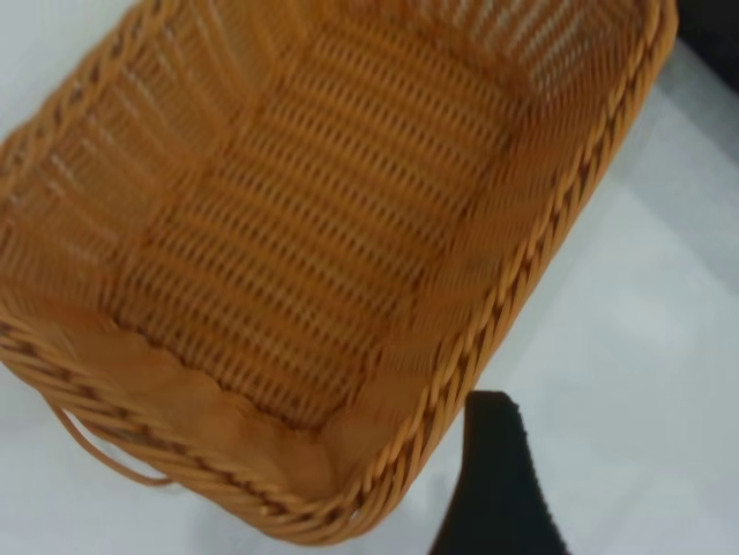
Q1. Tell me how far into the scene pixel 549,293 sits, measured from the camera. Answer in centimetres.
A1. approx. 41.8 cm

Q2. Determine whether pixel 186,464 or pixel 478,294 is closer to the camera.
A2. pixel 186,464

Q3. What is the direct line distance between pixel 260,50 and pixel 666,318 (centimetres)?
A3. approx. 28.7 cm

Q4. Would pixel 37,38 be more than 20 cm from the camera in this shot? Reply YES or NO.
A4. YES

Q5. So how far is pixel 186,464 from pixel 549,293 (centimetres)?
A5. approx. 23.5 cm

Q6. What is the depth value of pixel 666,318 (centimetres)?
A6. approx. 41.9 cm

Q7. Could you work out the distance between pixel 489,198 and pixel 478,294 (centimetres)?
A7. approx. 9.5 cm

Q8. Checking: how far is pixel 260,50 from my camera right now (centimetres)?
A8. approx. 42.1 cm

